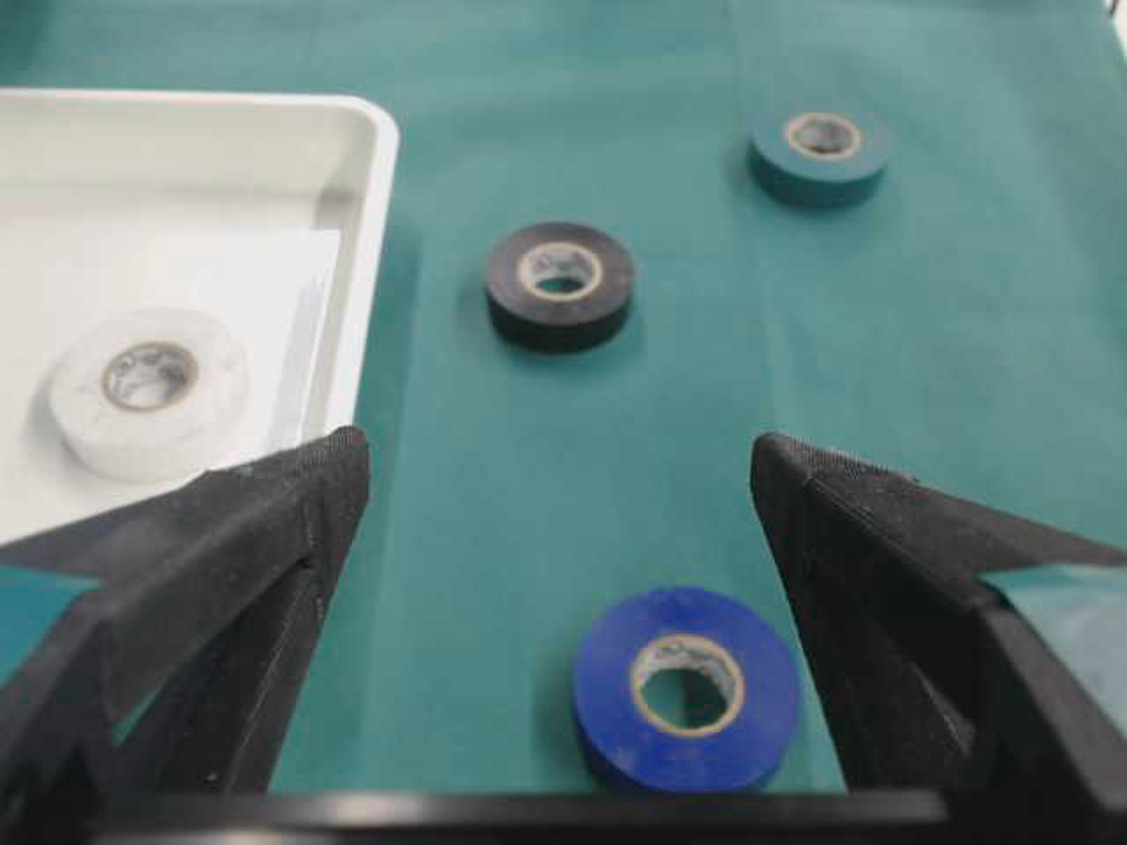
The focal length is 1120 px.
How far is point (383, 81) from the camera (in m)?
0.620
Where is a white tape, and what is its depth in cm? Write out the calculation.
Pixel: (150, 391)
Edge pixels: (50, 396), (245, 396)
Apparent size = 245 - 50 = 195 px
True size ≈ 7.5 cm
Depth = focal length * true size / apparent size = 1120 * 7.5 / 195 = 43.1 cm
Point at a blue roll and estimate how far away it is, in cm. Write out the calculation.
Pixel: (694, 629)
Edge pixels: (573, 690), (798, 690)
Apparent size = 798 - 573 = 225 px
True size ≈ 7.4 cm
Depth = focal length * true size / apparent size = 1120 * 7.4 / 225 = 36.8 cm
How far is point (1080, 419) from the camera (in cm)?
47.3
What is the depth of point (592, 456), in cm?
45.4
